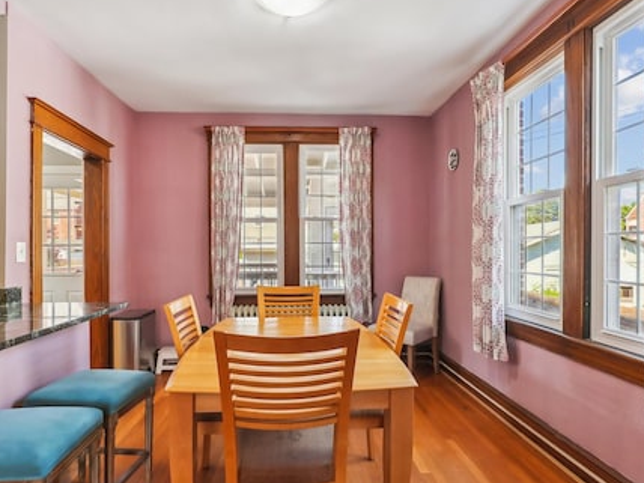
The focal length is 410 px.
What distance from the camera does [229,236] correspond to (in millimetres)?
4329

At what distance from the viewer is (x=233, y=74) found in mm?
3428

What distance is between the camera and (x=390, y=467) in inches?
59.0

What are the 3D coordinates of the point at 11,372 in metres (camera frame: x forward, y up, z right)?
(1.98, -0.65, -1.54)

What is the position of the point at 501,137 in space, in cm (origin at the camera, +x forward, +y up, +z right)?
(302, 75, 129)

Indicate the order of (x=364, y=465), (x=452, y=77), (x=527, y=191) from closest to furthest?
1. (x=364, y=465)
2. (x=527, y=191)
3. (x=452, y=77)

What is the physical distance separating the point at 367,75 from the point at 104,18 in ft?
6.51

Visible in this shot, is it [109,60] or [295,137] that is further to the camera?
[295,137]

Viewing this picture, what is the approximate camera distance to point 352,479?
2.19 m

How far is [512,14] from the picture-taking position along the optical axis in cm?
263

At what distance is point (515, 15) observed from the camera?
2652mm

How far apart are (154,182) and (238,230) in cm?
106

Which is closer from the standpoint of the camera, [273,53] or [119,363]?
[273,53]

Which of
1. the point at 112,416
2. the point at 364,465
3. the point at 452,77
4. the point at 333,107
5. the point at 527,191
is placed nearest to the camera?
the point at 112,416

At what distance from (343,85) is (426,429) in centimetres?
288

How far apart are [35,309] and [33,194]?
2.54 ft

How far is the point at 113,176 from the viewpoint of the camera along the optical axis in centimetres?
383

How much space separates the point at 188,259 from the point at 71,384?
99.4 inches

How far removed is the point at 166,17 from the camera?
2566mm

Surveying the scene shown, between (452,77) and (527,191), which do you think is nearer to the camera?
(527,191)

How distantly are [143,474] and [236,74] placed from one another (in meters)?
2.95

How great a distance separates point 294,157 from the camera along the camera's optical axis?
4.52 meters

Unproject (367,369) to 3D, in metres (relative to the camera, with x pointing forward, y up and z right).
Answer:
(1.65, -0.51, 0.18)
